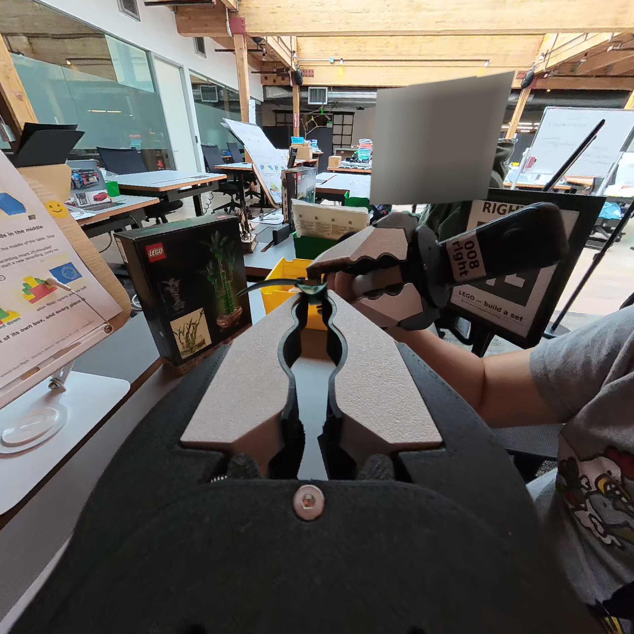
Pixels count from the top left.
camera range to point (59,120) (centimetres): 354.9
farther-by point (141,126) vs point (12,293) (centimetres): 448.9
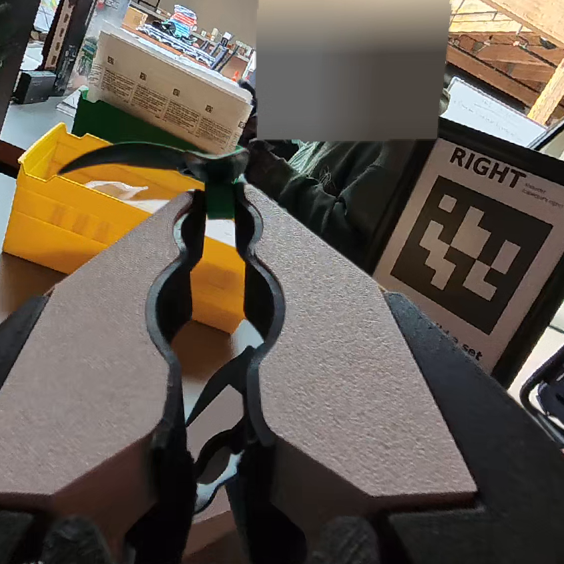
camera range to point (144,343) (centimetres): 8.5
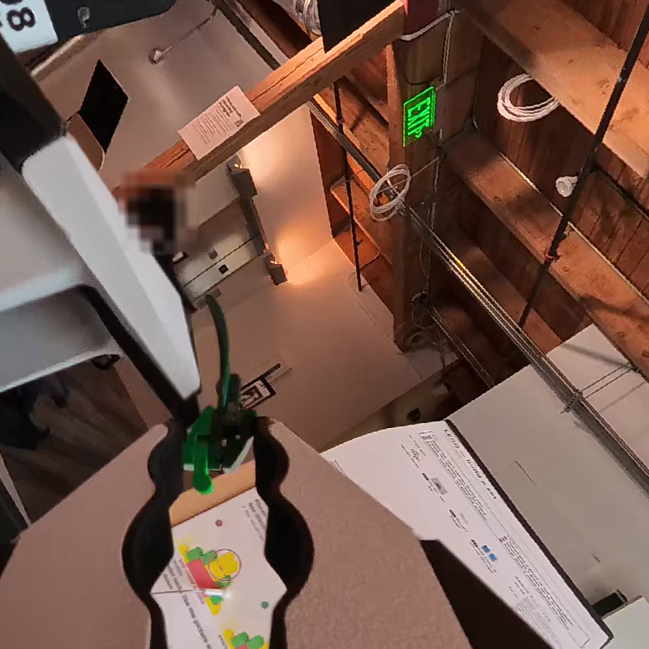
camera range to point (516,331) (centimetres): 485.5
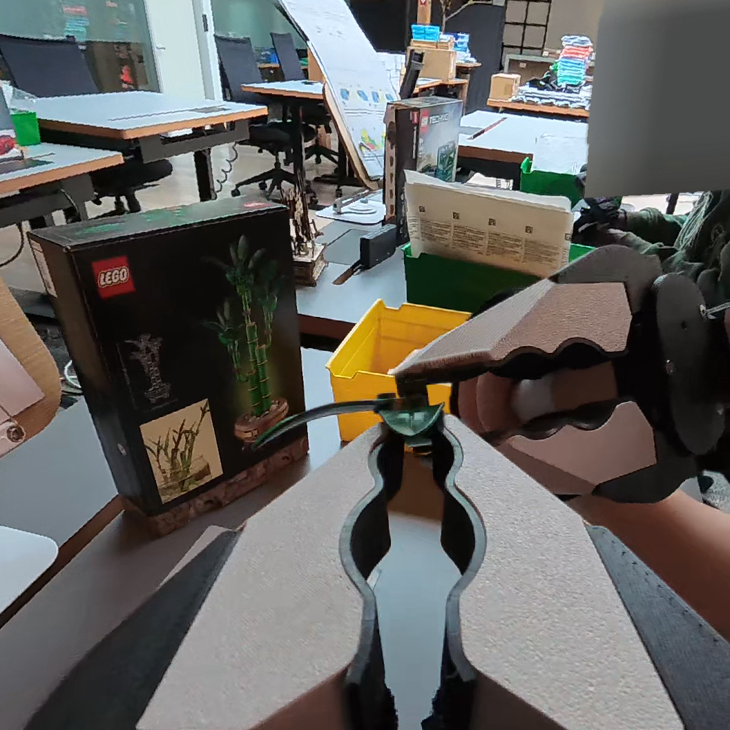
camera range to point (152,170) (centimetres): 295.3
